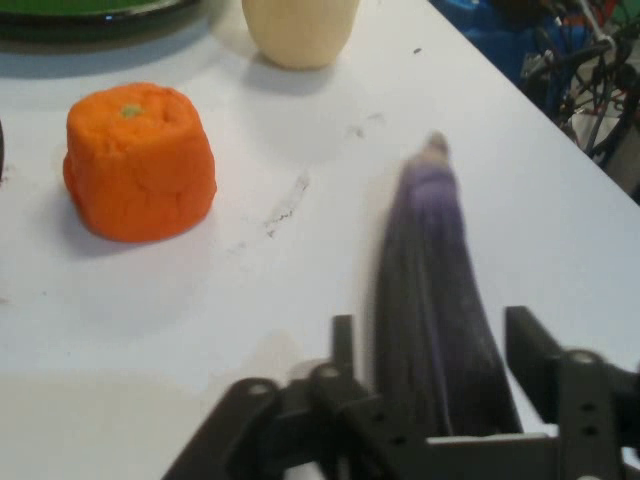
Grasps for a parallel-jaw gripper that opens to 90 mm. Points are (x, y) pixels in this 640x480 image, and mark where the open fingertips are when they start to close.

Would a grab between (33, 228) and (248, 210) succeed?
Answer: No

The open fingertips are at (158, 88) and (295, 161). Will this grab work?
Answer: No

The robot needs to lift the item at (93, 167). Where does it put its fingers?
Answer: [[36, 181], [237, 168]]

